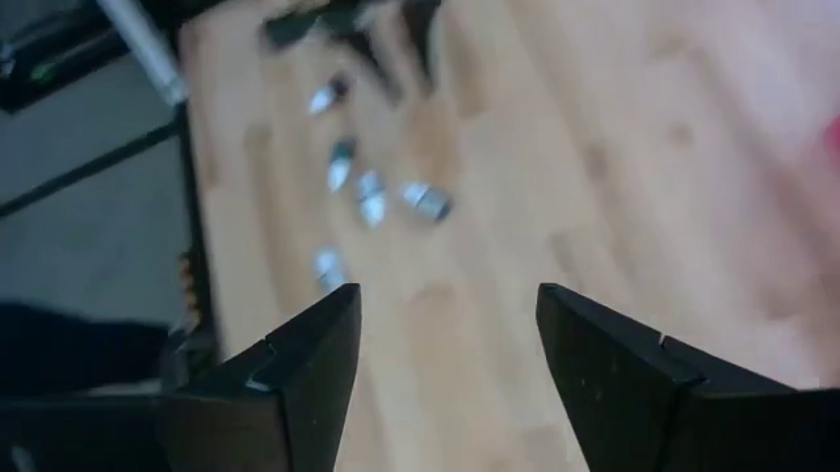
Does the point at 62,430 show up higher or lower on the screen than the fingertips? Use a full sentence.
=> The point at 62,430 is lower in the 2D image.
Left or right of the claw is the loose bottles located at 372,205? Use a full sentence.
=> To bring the tool in line with the loose bottles located at 372,205, nudge it left.
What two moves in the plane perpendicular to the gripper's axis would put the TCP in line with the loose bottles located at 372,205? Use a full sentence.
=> The gripper should go 0.054 m to the left and 0.059 m down.
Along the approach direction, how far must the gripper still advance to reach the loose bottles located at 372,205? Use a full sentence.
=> The fingertips would draw level with the loose bottles located at 372,205 after a forward move of 0.285 m.
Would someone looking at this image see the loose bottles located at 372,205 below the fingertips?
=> No.
